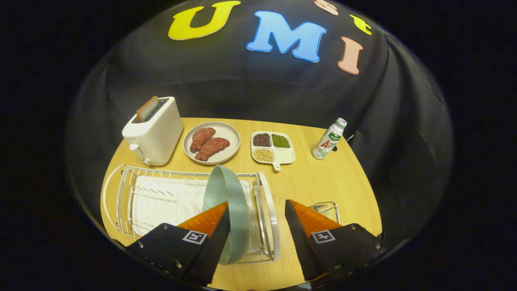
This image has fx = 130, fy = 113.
<question>Which horizontal direction does the white divided tray near (284,155) take toward the white toaster in this image, right or left?
A. right
B. left</question>
<answer>B</answer>
<question>The spot occupied by the small white bottle near (329,139) is where the white toaster near (155,131) needs to end up; what move in the camera's left/right, up/down and forward/back directions gets it there?
A. left by 517 mm / down by 18 mm / forward by 126 mm
B. right by 517 mm / down by 18 mm / forward by 126 mm</question>
<answer>B</answer>
<question>In the image, should the grey dish near (232,139) move up or down to reach the rack near (161,202)?
A. down
B. up</question>
<answer>A</answer>
<question>Imagine the robot picked up the grey dish near (232,139) and placed it at the white toaster. Would it have moved the object closer to the camera or farther from the camera?
A. farther
B. closer</question>
<answer>B</answer>
